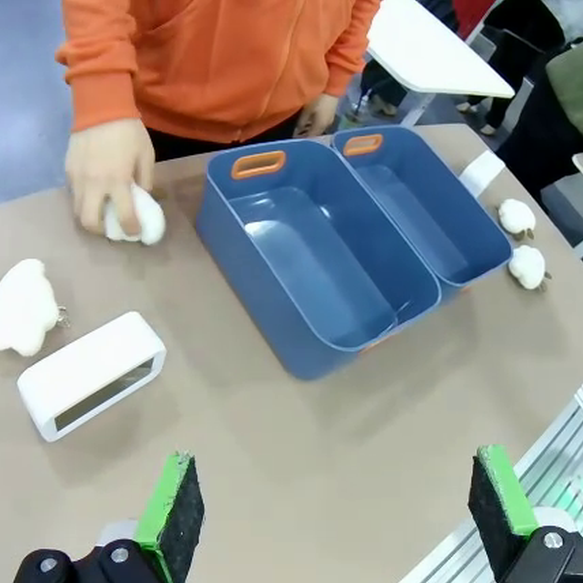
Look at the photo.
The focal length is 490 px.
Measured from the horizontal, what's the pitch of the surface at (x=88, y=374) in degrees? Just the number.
2

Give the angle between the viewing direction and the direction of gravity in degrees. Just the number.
40

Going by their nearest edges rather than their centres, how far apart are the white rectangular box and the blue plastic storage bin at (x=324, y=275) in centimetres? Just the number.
12.6

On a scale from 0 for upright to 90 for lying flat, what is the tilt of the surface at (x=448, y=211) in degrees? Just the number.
3

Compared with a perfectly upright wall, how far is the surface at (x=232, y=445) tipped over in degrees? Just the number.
90

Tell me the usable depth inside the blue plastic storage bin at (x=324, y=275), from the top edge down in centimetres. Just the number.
8.6

